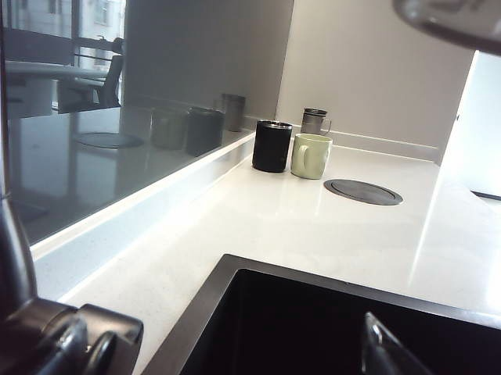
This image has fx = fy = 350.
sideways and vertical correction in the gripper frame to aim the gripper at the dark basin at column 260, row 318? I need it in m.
right: 0.011 meters; down: 0.239 meters
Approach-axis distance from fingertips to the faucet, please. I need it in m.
0.036 meters
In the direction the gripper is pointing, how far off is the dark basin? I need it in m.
0.212 meters
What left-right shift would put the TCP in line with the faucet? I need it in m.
left: 0.055 meters
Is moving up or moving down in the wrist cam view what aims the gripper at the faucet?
down
